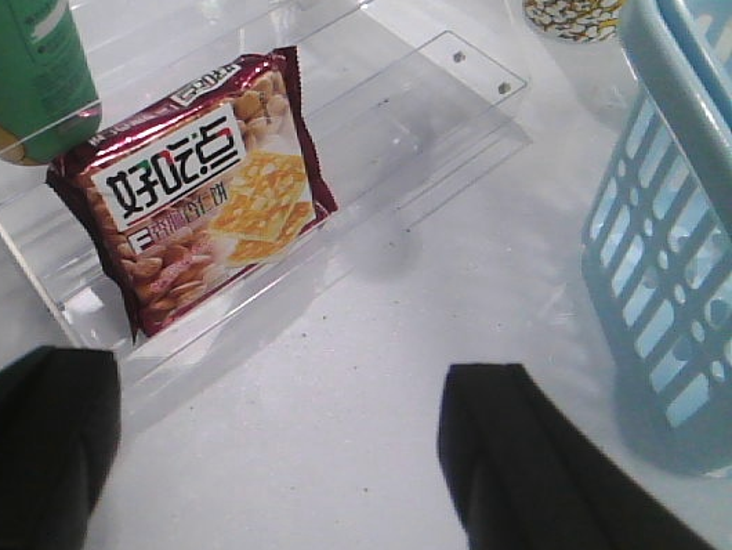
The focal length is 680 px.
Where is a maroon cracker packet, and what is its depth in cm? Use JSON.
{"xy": [189, 194], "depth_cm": 35.2}
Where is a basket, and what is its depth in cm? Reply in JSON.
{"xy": [656, 261], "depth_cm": 33.1}
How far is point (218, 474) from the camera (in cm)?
36.2
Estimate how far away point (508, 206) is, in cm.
45.9
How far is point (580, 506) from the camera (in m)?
0.08
